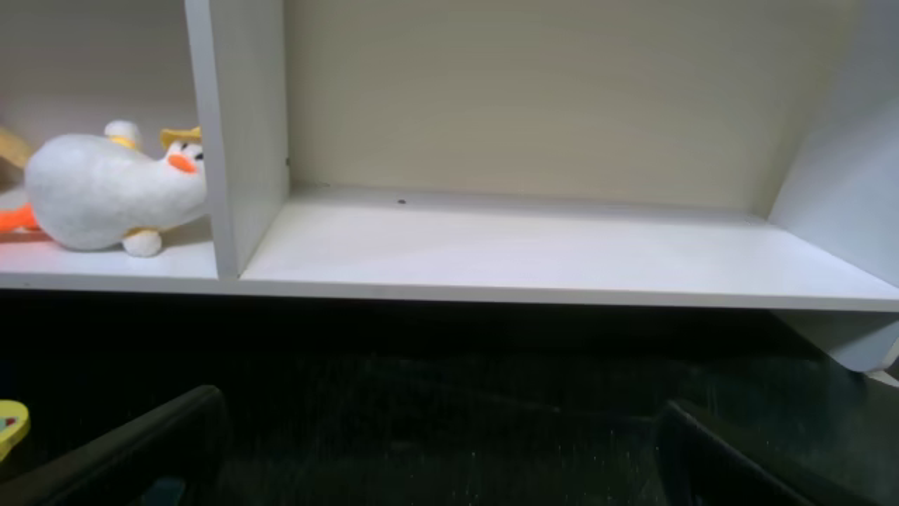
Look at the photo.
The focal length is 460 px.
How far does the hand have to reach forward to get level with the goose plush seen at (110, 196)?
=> 194 millimetres
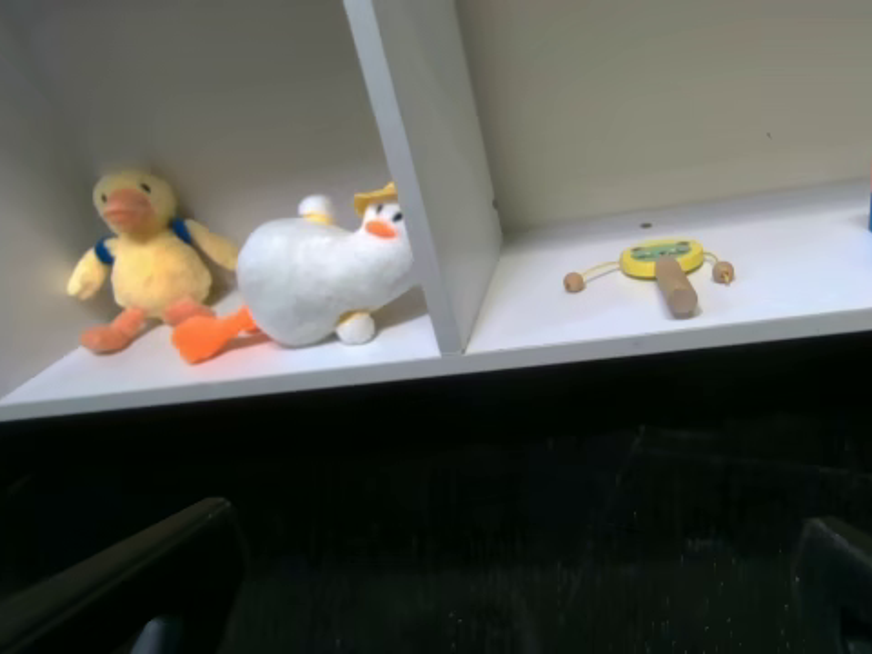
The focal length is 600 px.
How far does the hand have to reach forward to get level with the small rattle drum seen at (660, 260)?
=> 260 millimetres
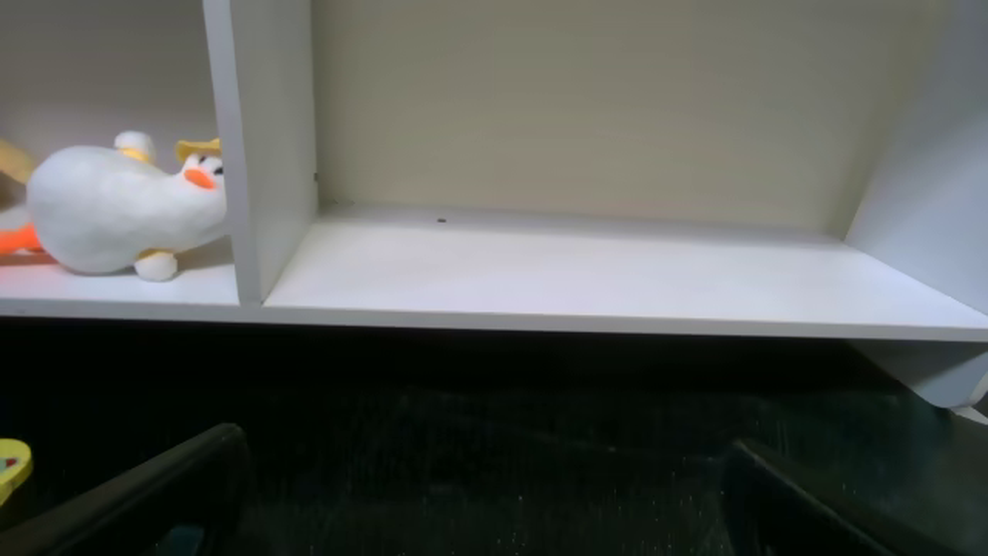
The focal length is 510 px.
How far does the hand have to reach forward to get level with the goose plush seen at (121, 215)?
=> 194 millimetres
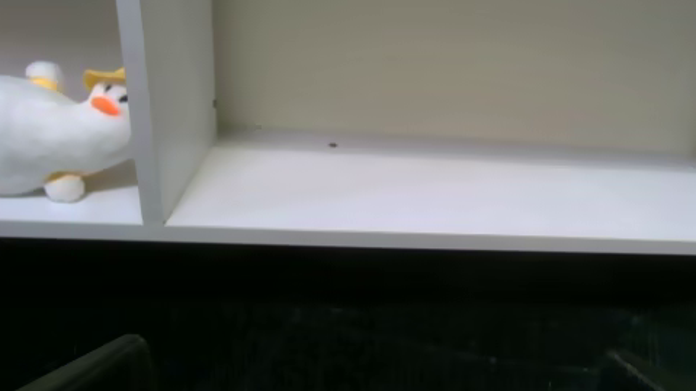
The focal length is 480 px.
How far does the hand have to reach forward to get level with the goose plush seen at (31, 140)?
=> 194 millimetres
